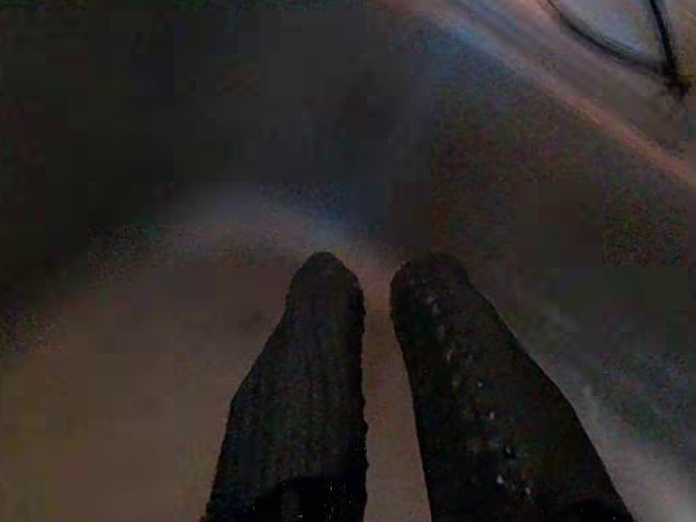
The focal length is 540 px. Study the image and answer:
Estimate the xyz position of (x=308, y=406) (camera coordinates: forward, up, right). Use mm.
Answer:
(64, -17, -5)

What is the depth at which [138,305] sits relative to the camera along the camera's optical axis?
0.769 ft

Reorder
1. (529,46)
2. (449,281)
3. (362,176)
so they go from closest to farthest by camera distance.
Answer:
(449,281)
(529,46)
(362,176)

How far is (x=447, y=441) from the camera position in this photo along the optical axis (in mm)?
66

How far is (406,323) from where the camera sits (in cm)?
8.4

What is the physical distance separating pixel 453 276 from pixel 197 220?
201 mm

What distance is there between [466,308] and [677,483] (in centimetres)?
31.1

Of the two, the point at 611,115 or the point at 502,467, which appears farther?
the point at 611,115

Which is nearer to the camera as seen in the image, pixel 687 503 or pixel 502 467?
pixel 502 467

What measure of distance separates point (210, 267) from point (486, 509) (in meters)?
0.217

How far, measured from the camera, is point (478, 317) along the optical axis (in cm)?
7.6

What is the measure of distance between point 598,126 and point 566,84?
0.024 metres

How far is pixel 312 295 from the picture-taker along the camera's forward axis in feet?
0.283

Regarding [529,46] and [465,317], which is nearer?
[465,317]

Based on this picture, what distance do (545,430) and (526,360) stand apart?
11mm

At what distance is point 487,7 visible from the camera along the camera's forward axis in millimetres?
237

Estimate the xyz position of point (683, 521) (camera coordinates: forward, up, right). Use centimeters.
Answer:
(30.5, -14.4, 18.6)

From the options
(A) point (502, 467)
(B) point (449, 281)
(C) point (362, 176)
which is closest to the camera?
(A) point (502, 467)

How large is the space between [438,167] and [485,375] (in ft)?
0.730

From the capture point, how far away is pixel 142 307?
0.235m

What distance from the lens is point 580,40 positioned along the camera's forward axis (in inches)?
10.01

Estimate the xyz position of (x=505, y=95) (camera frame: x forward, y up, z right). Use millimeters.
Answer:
(252, 79, 75)

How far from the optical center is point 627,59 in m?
0.262
